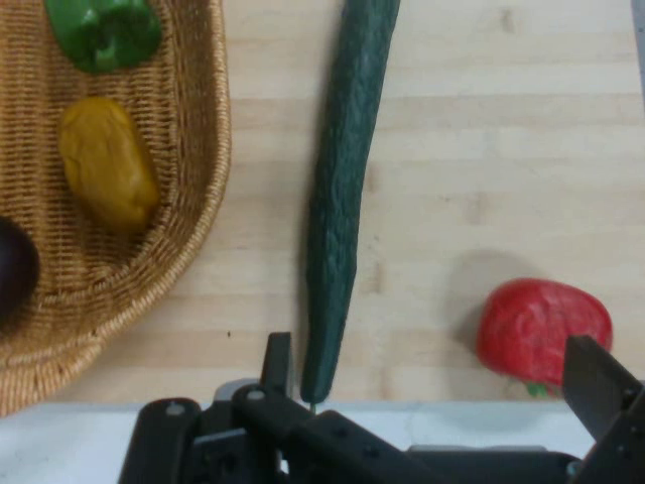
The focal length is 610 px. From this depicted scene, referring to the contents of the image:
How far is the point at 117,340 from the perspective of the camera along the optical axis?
41.0 cm

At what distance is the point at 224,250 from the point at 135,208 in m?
0.069

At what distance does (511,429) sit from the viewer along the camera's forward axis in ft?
1.292

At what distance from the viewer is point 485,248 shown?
1.377 ft

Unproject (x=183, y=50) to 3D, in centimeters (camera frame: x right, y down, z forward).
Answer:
(-10.1, -13.9, 44.6)

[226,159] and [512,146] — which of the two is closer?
[226,159]

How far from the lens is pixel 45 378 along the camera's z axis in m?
0.327

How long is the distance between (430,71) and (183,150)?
18.8 centimetres

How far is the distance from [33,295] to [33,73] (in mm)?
165

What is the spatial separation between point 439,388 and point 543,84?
0.231 m

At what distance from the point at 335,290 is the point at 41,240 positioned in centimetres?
20.5

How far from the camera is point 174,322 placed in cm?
41.2

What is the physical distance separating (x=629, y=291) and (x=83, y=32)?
0.395 meters

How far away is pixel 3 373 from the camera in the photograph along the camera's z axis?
1.116ft

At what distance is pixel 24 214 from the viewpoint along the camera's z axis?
1.396ft

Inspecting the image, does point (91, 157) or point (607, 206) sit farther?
point (607, 206)

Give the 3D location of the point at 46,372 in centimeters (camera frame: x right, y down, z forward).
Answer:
(-14.8, 7.0, 32.9)

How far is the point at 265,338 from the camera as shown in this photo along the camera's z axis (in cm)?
40.8

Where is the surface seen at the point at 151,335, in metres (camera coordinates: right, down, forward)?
(-0.115, 0.063, 0.410)

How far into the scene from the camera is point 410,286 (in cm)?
41.5

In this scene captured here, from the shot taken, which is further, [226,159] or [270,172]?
[270,172]
